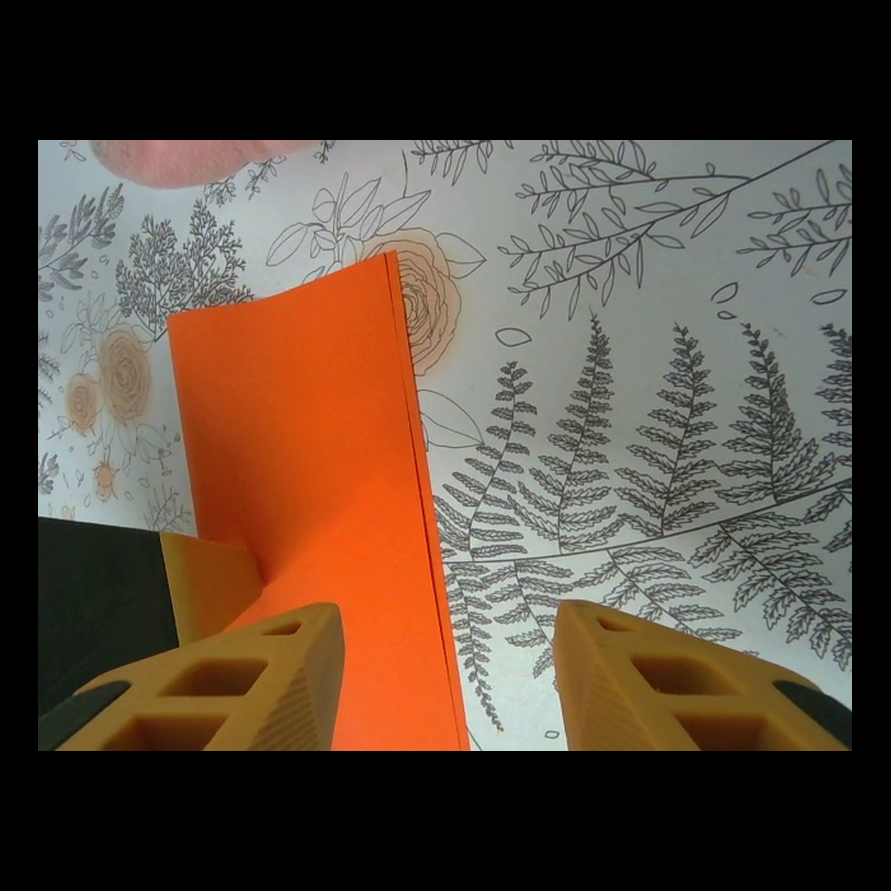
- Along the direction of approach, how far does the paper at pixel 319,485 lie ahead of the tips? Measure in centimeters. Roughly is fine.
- approximately 7 centimetres
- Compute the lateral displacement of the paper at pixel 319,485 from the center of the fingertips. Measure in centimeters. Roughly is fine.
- left: 4 centimetres
